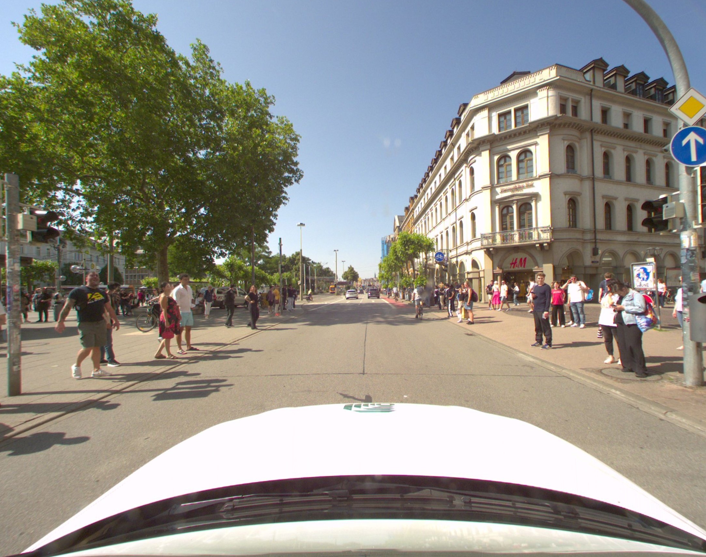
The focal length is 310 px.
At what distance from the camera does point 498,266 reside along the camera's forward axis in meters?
23.9

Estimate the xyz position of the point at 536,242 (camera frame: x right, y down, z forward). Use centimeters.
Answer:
(1285, -247, 2154)

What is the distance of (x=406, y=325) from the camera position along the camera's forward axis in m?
12.9

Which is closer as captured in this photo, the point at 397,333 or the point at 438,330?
the point at 397,333

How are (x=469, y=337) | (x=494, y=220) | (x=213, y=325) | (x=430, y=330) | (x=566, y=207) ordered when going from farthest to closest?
(x=494, y=220)
(x=566, y=207)
(x=213, y=325)
(x=430, y=330)
(x=469, y=337)

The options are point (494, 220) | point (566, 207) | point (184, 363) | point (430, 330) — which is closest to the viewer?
point (184, 363)

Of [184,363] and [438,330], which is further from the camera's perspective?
[438,330]

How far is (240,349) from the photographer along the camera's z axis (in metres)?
8.23

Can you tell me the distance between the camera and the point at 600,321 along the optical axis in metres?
6.05

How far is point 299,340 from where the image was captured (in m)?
9.22

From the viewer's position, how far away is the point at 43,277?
124 ft

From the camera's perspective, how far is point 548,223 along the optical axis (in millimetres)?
21772

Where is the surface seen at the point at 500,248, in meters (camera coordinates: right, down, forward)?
(11.47, -2.28, 23.94)

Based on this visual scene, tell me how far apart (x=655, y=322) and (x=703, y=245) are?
33636mm

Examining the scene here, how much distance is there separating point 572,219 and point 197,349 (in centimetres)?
2522

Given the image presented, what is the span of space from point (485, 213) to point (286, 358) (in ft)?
73.2

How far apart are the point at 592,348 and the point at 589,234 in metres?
19.9

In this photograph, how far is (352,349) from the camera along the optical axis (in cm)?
771

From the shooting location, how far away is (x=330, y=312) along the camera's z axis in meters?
19.5

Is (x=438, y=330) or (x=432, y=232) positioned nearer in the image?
(x=438, y=330)

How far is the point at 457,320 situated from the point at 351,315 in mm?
5738

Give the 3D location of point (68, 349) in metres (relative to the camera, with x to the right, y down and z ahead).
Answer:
(-7.63, 1.91, 8.70)

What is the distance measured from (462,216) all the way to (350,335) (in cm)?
2283
